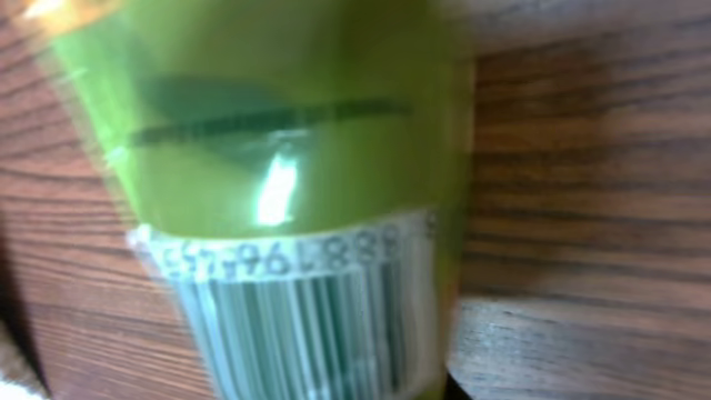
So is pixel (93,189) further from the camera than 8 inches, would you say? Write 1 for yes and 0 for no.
0

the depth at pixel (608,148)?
Close to 7.6 centimeters.

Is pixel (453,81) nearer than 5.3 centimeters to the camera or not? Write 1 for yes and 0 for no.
0

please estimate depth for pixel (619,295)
Depth: 8.6 centimeters.

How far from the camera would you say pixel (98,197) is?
13.4 centimeters, roughly.

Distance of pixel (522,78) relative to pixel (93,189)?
Just about 14.7 centimeters.

